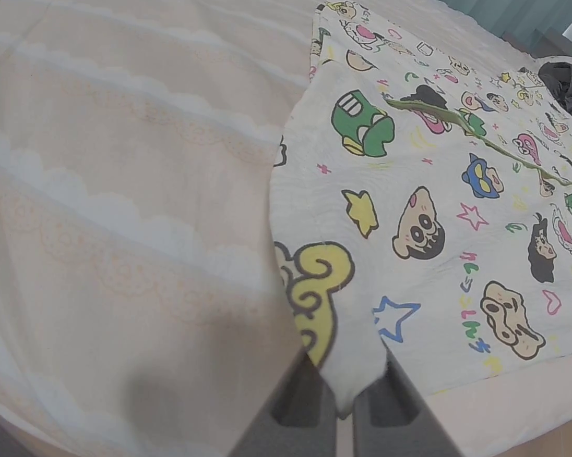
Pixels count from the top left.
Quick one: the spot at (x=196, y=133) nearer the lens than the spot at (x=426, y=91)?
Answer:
yes
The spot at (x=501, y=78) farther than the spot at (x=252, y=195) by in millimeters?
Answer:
232 millimeters
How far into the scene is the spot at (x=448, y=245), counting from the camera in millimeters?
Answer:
128 millimeters
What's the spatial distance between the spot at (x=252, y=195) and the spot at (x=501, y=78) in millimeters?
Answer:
550 millimeters
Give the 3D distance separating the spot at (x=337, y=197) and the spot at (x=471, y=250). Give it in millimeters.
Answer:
84 millimeters
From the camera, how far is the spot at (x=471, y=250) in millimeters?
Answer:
129 millimeters
